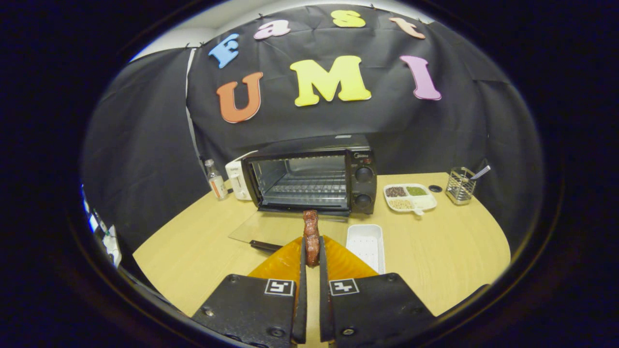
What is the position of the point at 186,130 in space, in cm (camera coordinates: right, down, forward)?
(-78.6, -32.6, 66.8)

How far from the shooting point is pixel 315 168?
59.3cm

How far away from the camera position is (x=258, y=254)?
28.6 centimetres

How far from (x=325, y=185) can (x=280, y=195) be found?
0.139 metres

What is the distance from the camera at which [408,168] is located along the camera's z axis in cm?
63.7

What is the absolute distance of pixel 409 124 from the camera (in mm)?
561

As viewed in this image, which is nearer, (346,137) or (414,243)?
(414,243)

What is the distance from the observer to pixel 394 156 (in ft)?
2.072

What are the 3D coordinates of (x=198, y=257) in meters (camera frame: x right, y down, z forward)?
(-0.288, 0.232, 0.251)

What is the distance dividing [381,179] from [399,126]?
0.953ft

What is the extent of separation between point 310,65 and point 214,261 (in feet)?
2.996

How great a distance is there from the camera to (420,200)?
0.359 m

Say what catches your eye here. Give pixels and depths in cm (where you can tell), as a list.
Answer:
- toaster oven (314,176): 55.3 cm
- wire holder (459,185)
- small dark cap (435,188): 41.2 cm
- white appliance (237,181): 49.0 cm
- small bottle (215,181): 51.9 cm
- empty white tray (366,244): 27.0 cm

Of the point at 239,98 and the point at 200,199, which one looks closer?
the point at 200,199

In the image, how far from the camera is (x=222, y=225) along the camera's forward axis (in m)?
0.395

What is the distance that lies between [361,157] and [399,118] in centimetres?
45.4

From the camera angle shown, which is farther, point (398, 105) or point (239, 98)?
point (239, 98)

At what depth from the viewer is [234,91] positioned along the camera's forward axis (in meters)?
0.636
